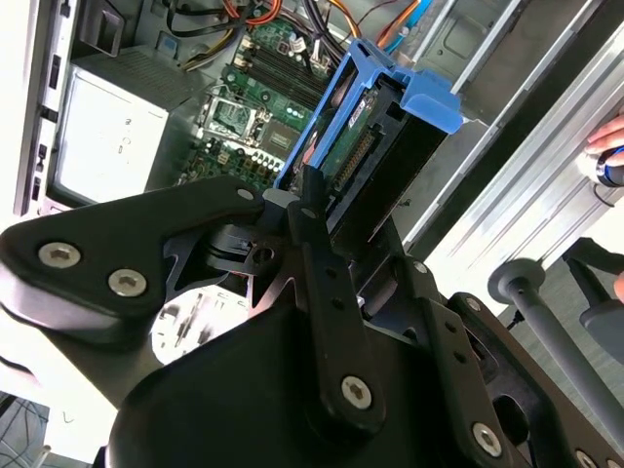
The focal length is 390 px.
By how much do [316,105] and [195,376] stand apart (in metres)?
0.413

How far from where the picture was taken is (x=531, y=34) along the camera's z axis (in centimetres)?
34.5

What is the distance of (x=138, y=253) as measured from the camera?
0.076 metres

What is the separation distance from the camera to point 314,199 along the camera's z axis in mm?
129

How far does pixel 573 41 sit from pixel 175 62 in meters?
0.374

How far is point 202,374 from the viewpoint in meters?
0.062

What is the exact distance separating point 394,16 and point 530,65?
0.155 m

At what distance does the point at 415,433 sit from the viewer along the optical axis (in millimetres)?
70

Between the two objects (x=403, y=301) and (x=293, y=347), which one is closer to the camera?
(x=293, y=347)

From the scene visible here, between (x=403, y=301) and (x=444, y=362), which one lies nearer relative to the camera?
(x=444, y=362)

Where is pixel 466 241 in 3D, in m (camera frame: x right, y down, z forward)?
(0.220, 0.014, 0.543)

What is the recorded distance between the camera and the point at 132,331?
6.6cm

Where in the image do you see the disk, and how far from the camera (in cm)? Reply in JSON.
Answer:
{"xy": [356, 146], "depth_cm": 13.1}

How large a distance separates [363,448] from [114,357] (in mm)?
45

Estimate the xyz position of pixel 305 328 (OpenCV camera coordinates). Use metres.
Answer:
(-0.001, 0.019, 0.077)

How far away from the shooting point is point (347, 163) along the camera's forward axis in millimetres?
134

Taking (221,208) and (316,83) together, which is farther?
(316,83)

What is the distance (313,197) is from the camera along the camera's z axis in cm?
13.1
